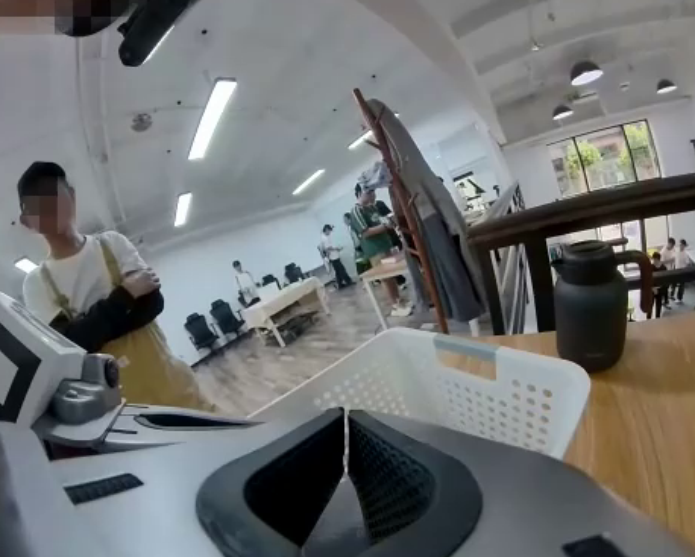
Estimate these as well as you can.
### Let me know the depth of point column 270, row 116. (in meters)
3.36m.

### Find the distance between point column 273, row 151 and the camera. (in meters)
4.46m.

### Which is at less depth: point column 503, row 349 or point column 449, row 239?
Point column 503, row 349.

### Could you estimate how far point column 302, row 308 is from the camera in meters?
4.13m.

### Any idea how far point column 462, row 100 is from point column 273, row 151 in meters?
3.95m.

